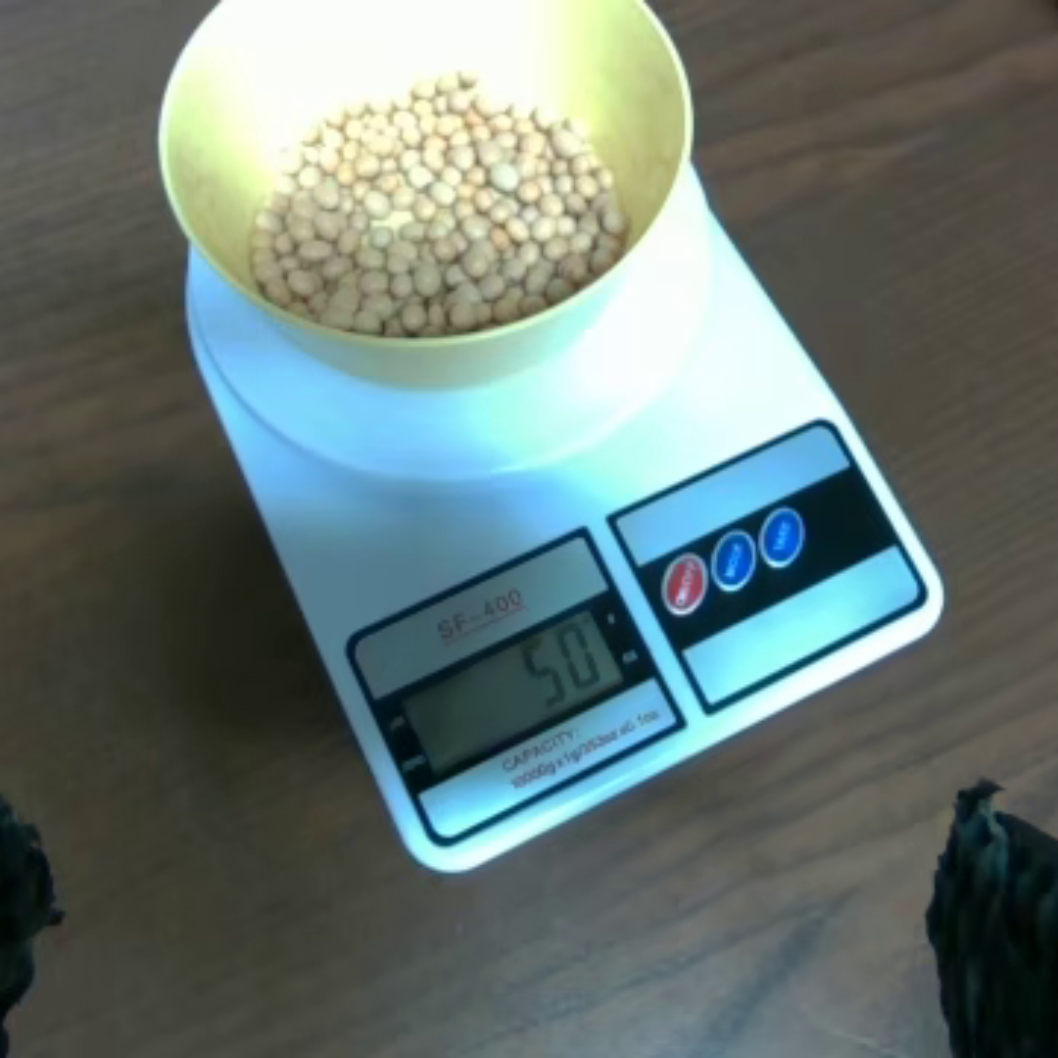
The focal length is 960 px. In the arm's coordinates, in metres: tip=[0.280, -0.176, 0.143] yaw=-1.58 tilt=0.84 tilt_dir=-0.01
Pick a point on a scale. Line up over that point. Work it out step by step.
Scale: at (515, 683)
Spot straight below the gripper: (491, 897)
Gap right in the picture ≈ 0.006 m
Gap up in the picture ≈ 0.049 m
Picture right, in the arm's axes = (cos(yaw), sin(yaw)) = (cos(-1.58), sin(-1.58)) = (-0.009, -1.000)
Picture up, in the arm's axes = (-sin(yaw), cos(yaw)) = (1.000, -0.009)
Move = gap right × picture right + gap up × picture up = 0.006 × (-0.009, -1.000) + 0.049 × (1.000, -0.009) = (0.049, -0.006) m
Goal = tip + move = (0.280, -0.176) + (0.049, -0.006) = (0.329, -0.182) m
Distance to move = √(0.049² + (-0.006)²) = 0.049 m
Lined up before moving (within 0.02 m)? 0.049 ≥ 0.02, so no
